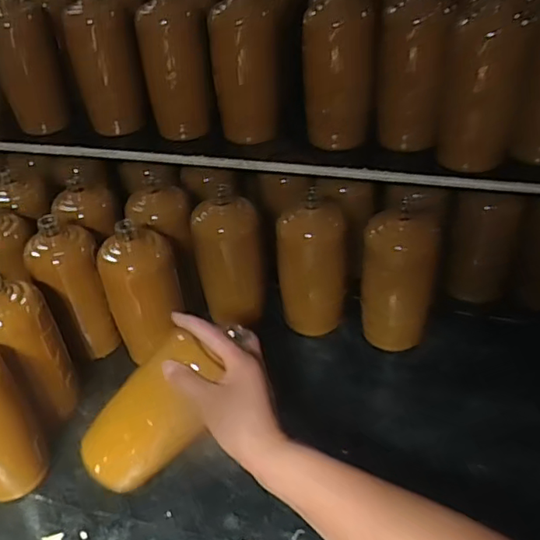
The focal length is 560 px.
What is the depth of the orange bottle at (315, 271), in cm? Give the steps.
Opposite edges: (310, 188), (314, 336)
Real size ~ 18.3 cm
Apparent size = sqrt((314 - 310)**2 + (336 - 188)**2) = 148 px
Depth = focal length * real size / apparent size = 560 * 18.3 / 148 = 69.2 cm
